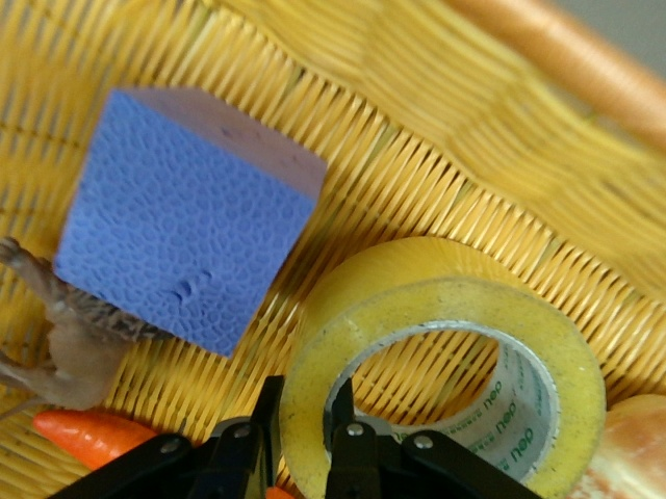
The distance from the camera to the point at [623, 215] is 13.5 centimetres.
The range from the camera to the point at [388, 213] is 17.0 centimetres.
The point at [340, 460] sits 10.0 centimetres from the camera.
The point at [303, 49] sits 14.4 centimetres from the camera.
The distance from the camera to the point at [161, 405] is 20.0 centimetres.
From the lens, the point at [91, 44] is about 14.6 centimetres away.
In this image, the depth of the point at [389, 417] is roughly 19.8 centimetres.
